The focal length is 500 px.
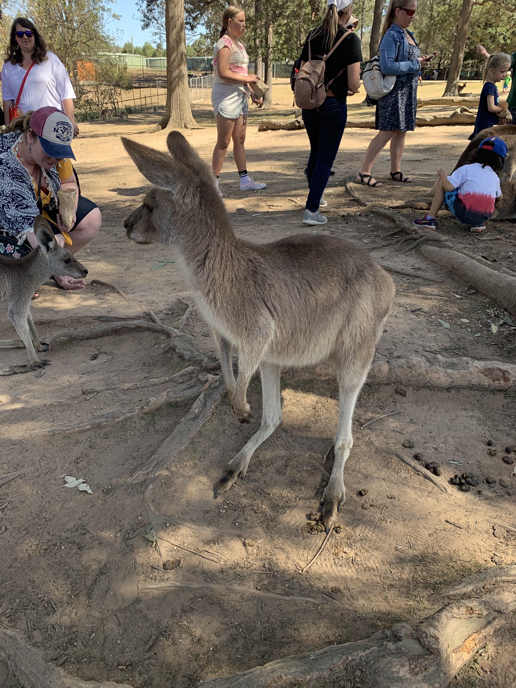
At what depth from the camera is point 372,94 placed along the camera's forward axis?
603cm

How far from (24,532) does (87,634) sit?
585 millimetres

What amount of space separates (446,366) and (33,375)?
8.57 ft

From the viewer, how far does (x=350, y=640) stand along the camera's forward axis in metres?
1.71

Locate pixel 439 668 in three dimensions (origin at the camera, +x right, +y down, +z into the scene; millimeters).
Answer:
(543, 972, 1507)

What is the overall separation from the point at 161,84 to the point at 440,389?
30435 millimetres

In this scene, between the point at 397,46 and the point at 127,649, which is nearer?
the point at 127,649

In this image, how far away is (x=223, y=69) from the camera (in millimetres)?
5758

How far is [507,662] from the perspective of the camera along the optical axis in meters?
1.62

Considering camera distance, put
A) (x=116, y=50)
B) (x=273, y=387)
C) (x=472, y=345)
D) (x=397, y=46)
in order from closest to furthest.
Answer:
(x=273, y=387) → (x=472, y=345) → (x=397, y=46) → (x=116, y=50)

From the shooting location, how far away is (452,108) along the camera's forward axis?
1307 centimetres

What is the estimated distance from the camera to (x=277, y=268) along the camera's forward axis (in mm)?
2289

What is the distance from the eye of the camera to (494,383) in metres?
2.85

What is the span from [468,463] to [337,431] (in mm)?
670

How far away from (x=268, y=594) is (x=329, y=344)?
1.12 metres

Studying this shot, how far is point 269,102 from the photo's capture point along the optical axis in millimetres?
19734

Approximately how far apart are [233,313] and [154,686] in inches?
54.7

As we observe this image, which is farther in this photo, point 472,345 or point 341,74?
point 341,74

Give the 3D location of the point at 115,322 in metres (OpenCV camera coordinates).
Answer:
(-1.02, -0.15, 3.62)

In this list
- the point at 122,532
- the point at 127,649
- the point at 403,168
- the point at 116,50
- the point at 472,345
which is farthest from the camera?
the point at 116,50

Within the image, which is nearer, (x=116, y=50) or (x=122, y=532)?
(x=122, y=532)

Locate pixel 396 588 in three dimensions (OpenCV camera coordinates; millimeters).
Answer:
(527, 929, 1907)

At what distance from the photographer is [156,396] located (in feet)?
9.12
